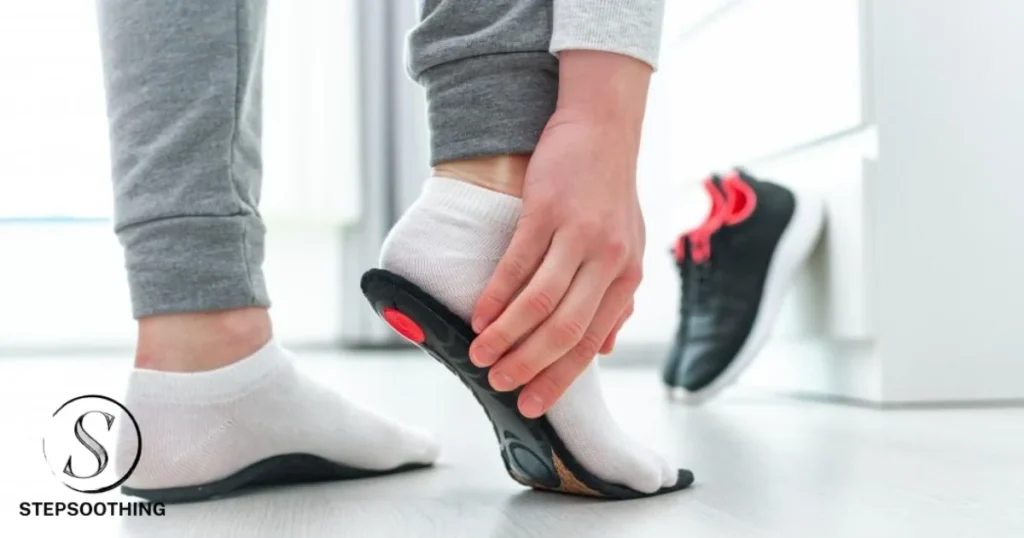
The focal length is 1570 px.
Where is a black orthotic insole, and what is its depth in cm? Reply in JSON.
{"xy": [512, 429], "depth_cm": 103.3}
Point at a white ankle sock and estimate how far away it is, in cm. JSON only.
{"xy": [252, 423], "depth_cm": 109.4}
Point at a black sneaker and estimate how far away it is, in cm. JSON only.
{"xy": [737, 279], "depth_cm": 179.1}
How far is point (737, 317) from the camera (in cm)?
178.9
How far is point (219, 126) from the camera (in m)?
1.045
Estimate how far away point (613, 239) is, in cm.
95.7
